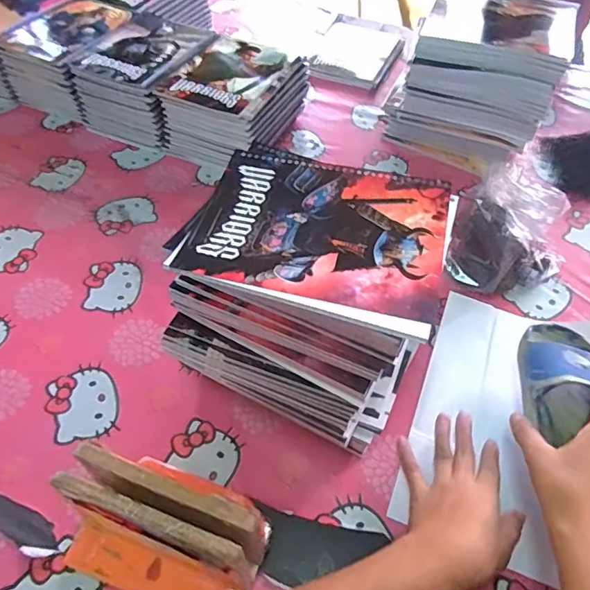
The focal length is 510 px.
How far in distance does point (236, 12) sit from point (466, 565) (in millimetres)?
1166

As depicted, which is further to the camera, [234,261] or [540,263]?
[540,263]

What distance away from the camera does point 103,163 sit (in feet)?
2.71

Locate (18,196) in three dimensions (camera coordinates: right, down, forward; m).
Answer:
(-0.420, -0.153, 0.788)

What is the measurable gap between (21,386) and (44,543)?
0.564 ft

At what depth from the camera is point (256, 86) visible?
75.0 cm

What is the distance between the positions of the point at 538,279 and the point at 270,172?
0.41 meters

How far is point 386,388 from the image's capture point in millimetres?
517

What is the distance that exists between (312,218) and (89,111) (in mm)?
605

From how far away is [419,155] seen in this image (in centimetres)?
81.9

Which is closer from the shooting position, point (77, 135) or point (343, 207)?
point (343, 207)

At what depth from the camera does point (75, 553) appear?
489 mm

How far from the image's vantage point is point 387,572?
39.1 cm

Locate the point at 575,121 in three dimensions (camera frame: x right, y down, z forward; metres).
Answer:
(0.521, -0.321, 0.896)

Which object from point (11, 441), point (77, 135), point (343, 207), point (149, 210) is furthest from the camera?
point (77, 135)

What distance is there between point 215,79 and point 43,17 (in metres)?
0.39

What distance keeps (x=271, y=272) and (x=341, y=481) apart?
25.0 centimetres

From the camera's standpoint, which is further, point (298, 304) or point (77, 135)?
point (77, 135)

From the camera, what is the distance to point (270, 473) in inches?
20.76

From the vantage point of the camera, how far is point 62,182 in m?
0.80

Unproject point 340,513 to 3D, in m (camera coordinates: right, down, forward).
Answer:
(0.043, 0.202, 0.504)

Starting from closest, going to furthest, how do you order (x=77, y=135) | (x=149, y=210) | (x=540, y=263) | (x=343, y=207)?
(x=343, y=207) → (x=540, y=263) → (x=149, y=210) → (x=77, y=135)

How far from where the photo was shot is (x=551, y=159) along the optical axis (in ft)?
2.64
